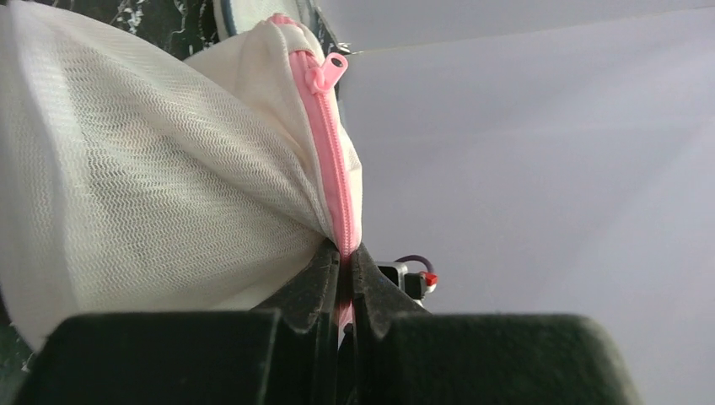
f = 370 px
**Question:** What distance is pixel (483, 50) from the camera at?
**Answer:** 0.834m.

**Question:** Next: pixel (271, 61) or pixel (157, 24), which is closer to the camera?
**Answer:** Pixel (271, 61).

**Question:** What's the distance between pixel (483, 50) and pixel (85, 140)?
**Answer:** 0.888m.

